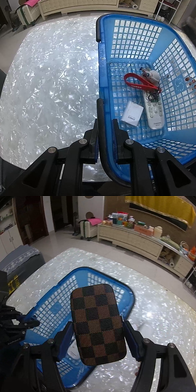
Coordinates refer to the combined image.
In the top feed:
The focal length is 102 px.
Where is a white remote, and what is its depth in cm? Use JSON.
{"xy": [154, 113], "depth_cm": 20.9}
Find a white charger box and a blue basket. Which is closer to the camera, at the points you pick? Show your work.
White charger box: at (132, 114), depth ≈ 20.5 cm
Blue basket: at (183, 153), depth ≈ 10.7 cm
Compare the depths: 10.7 < 20.5
Closer: blue basket
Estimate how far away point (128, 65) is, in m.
0.276
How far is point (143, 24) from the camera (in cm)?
17.5
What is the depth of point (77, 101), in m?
0.234
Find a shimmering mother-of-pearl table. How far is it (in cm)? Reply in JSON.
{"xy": [46, 78], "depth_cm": 24.8}
